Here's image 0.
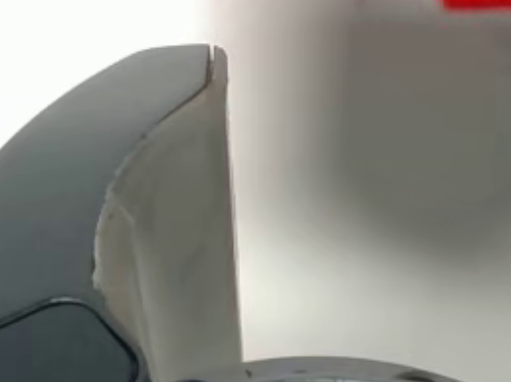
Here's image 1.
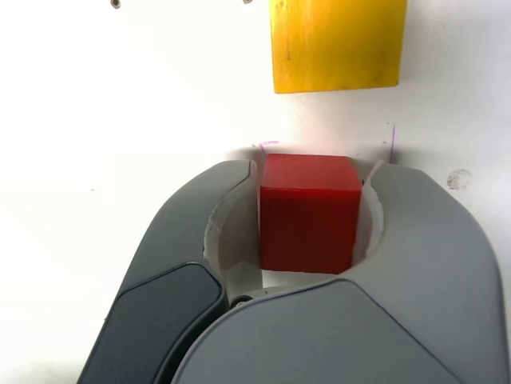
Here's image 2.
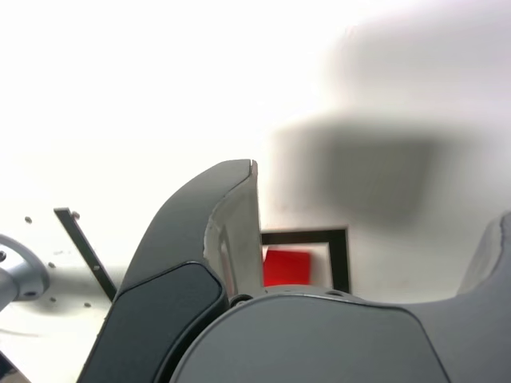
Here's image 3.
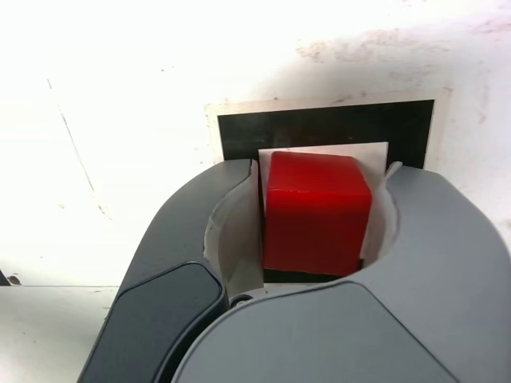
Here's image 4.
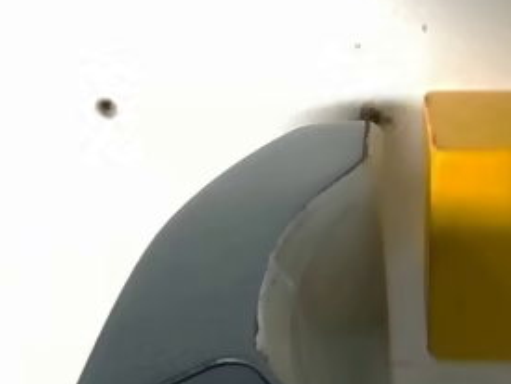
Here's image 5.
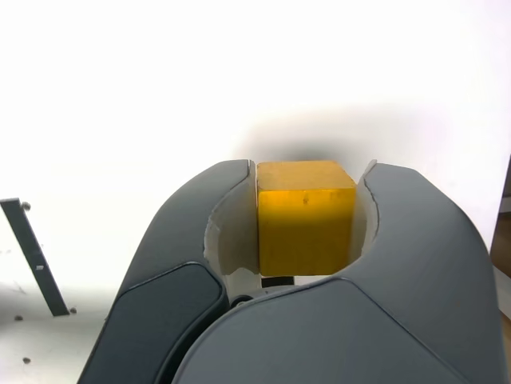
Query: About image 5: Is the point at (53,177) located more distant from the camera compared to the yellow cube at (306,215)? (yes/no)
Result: yes
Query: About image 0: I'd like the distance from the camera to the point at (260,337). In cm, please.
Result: approx. 28.1 centimetres
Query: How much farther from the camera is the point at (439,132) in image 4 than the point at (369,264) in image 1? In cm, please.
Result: 5.9 centimetres
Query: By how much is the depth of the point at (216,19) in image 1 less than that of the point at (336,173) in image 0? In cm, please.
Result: 11.2 centimetres
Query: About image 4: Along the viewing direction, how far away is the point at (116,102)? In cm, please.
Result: approx. 16.4 centimetres
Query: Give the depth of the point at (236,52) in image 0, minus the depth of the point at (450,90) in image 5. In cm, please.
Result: -6.6 centimetres
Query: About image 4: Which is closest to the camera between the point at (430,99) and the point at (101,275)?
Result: the point at (430,99)
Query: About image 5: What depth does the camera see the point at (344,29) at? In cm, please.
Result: approx. 26.7 centimetres
